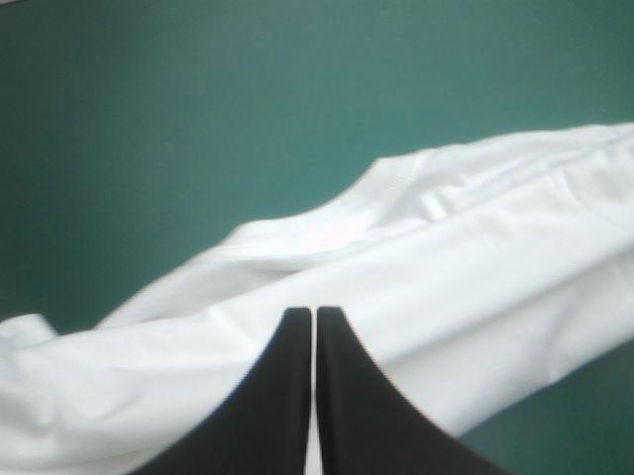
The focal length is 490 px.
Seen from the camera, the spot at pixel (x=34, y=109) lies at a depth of 0.307 m.
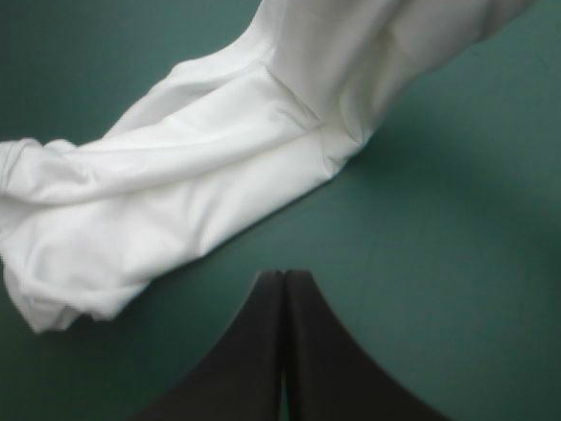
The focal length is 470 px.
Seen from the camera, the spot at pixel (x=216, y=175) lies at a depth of 0.369 m.
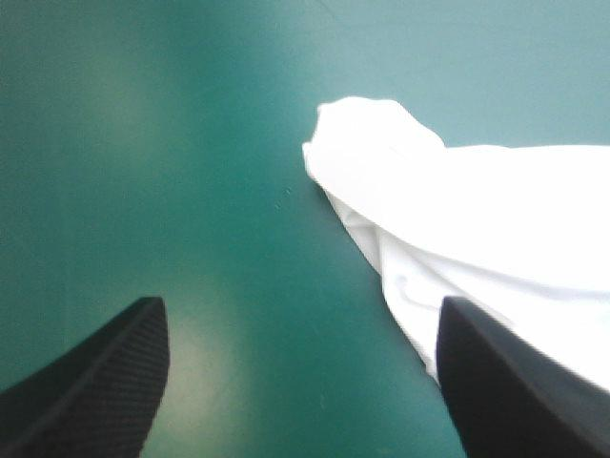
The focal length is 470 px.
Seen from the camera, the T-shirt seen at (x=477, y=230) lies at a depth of 0.310 m.
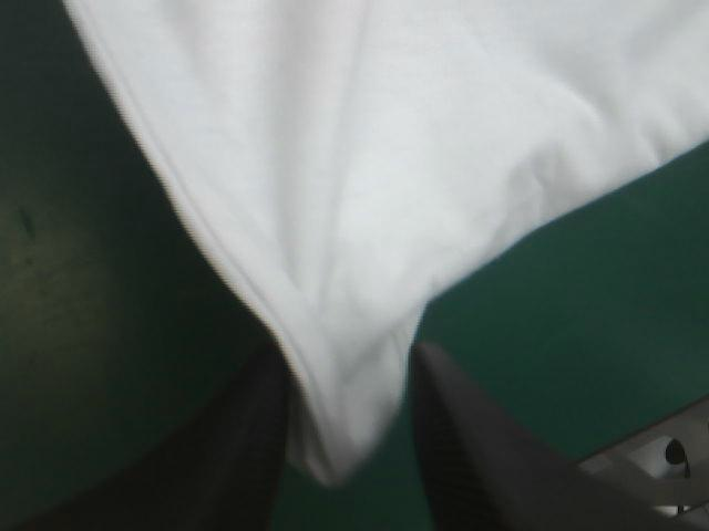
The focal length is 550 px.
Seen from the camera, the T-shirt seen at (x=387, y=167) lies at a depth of 0.174 m.
